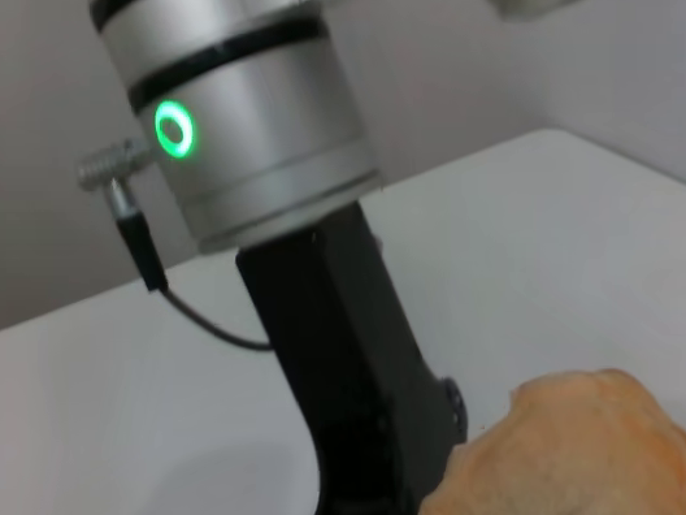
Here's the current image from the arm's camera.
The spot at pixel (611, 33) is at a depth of 62 centimeters.
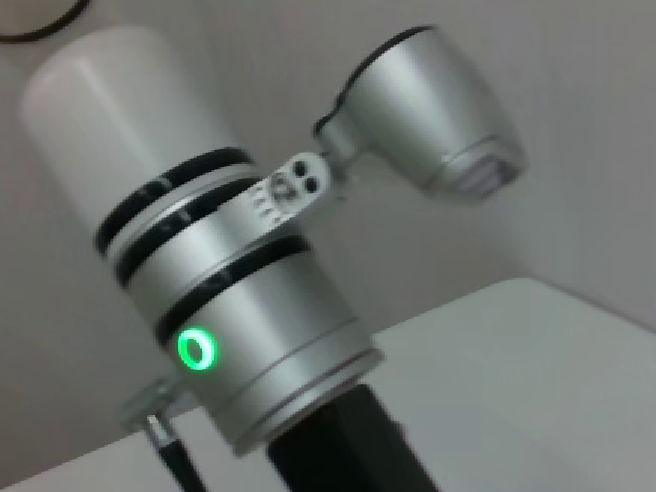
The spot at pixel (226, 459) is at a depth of 69 centimeters.
